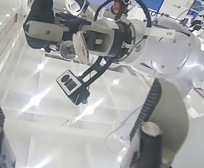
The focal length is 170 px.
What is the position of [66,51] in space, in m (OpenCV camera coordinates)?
(-0.044, -0.045, 0.228)

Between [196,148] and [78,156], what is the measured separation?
3855mm

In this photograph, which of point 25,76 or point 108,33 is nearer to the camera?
point 108,33

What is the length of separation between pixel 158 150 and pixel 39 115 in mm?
4536

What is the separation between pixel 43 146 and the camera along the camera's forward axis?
146.41 inches

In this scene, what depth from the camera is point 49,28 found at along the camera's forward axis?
209mm

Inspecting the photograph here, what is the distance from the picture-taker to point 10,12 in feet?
19.55

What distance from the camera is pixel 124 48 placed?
0.912ft

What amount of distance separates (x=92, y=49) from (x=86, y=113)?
4506 millimetres

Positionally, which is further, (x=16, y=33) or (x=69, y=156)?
(x=16, y=33)

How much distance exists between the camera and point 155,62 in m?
0.32

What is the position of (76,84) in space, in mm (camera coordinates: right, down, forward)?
(-42, 1, 310)

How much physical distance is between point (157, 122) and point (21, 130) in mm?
4279

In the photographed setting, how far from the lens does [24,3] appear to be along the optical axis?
5847 millimetres

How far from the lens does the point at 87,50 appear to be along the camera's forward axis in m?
0.23

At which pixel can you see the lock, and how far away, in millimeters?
[66,49], 227 millimeters

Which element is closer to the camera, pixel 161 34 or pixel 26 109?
pixel 161 34

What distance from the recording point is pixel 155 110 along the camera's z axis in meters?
0.10
